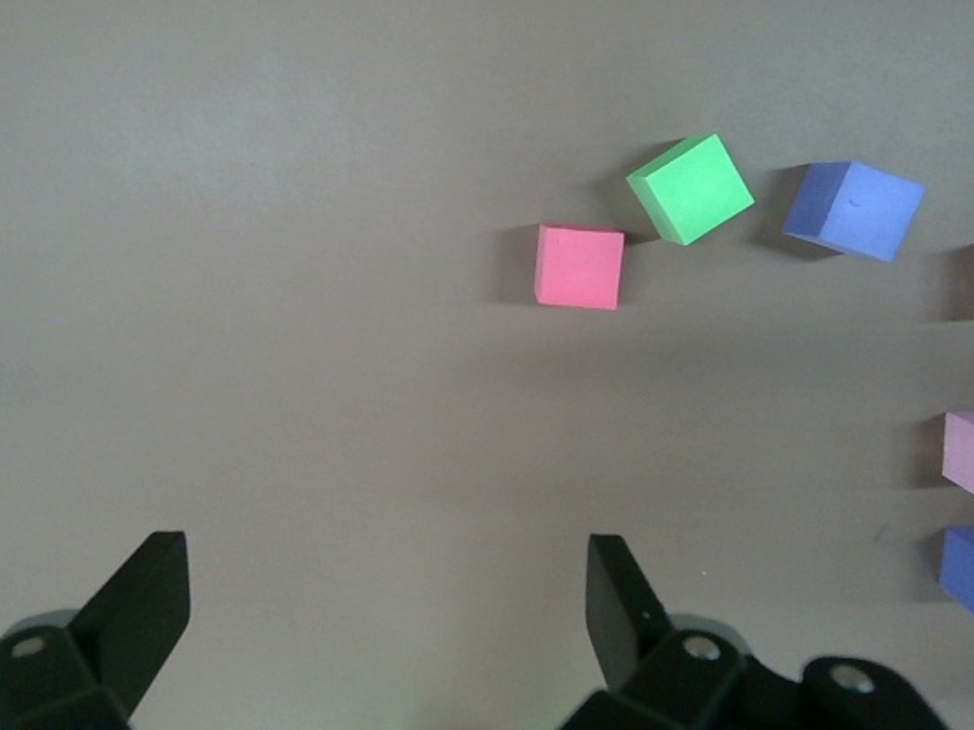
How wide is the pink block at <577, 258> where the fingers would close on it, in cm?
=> about 6.4 centimetres
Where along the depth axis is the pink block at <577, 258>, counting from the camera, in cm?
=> about 52.3 centimetres
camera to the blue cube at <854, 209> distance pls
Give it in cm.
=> about 50.5 centimetres
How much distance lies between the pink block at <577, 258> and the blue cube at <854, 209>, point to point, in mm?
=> about 209 millimetres
